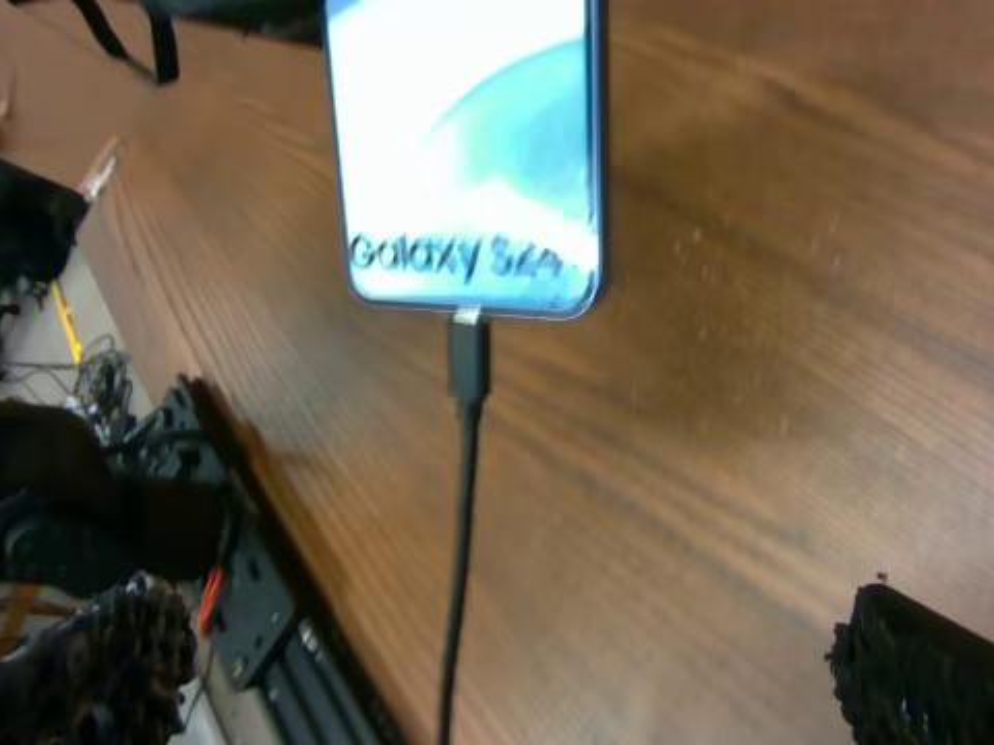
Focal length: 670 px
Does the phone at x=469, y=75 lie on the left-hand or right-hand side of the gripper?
left

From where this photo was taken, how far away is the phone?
approx. 14.4 cm

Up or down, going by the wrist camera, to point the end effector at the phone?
up

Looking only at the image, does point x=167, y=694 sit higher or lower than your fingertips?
lower

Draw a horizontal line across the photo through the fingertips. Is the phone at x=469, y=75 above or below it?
above

